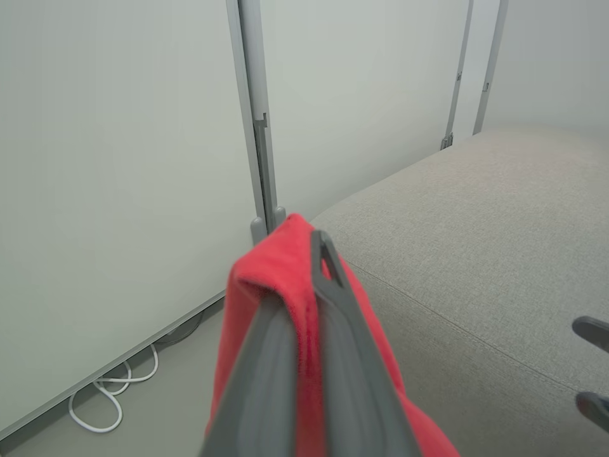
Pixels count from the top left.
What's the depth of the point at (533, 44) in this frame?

105.5 centimeters.

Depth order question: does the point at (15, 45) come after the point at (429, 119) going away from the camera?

Nope.

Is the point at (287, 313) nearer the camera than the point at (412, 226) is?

Yep.

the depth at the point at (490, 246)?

45.8 centimeters.

